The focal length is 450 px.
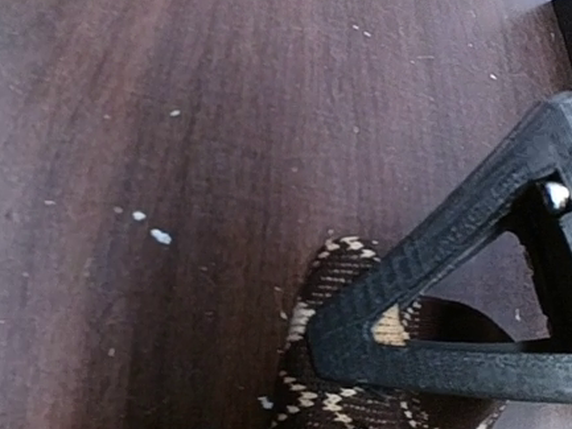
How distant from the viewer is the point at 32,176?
3.48 inches

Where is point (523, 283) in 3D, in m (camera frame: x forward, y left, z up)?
(0.188, -0.111, -0.032)

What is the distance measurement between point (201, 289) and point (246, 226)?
0.068ft

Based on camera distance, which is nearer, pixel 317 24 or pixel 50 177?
pixel 50 177

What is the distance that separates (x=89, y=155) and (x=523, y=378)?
0.10 meters

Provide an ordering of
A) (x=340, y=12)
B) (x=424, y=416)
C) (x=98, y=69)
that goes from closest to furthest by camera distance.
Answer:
(x=98, y=69)
(x=424, y=416)
(x=340, y=12)

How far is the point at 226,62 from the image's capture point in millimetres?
122

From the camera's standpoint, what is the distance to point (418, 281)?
0.09 m

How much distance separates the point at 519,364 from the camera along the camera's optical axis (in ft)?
0.25

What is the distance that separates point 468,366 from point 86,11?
0.12 meters

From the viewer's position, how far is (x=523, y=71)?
23.8 centimetres

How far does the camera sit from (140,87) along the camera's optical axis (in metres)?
0.11

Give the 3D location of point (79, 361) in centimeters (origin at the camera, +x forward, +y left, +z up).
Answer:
(8.7, 4.5, -3.2)

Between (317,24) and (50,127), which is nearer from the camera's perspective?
(50,127)

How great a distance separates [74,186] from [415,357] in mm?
83

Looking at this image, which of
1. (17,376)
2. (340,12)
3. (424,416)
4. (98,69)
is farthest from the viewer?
(340,12)

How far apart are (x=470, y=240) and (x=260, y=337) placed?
0.187 ft

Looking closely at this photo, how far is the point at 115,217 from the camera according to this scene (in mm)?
98

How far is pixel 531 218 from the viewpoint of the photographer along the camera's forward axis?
9.9 cm

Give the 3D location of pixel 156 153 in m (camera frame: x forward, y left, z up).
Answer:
(0.106, 0.032, 0.015)

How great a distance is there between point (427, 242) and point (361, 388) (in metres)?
0.04

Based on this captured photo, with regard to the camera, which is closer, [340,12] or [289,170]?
[289,170]

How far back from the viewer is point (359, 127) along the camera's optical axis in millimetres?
146
